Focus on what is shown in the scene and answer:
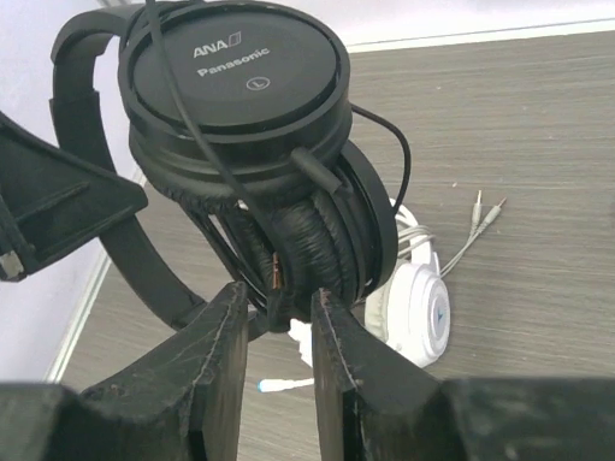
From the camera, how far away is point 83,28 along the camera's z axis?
0.198 meters

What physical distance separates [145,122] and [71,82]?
0.118m

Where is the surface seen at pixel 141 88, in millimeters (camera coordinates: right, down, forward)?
(-47, -40, 146)

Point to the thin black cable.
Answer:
(181, 99)

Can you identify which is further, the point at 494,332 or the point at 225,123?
the point at 494,332

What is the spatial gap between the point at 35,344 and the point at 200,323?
0.750 m

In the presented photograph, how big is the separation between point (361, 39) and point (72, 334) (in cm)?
59.0

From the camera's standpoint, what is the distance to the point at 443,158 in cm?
61.6

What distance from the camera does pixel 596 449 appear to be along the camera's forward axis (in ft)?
0.105

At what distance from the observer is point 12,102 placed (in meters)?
0.686

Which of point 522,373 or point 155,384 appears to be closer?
point 155,384

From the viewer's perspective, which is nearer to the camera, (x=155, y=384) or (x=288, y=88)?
(x=155, y=384)

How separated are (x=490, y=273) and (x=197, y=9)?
17.46 inches

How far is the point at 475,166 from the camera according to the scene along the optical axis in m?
0.594

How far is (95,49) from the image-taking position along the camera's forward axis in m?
0.215

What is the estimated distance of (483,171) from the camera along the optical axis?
1.928 feet

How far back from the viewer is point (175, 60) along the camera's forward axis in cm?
15.1

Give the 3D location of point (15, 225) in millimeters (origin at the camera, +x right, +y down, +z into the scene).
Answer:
(-121, -2, 210)
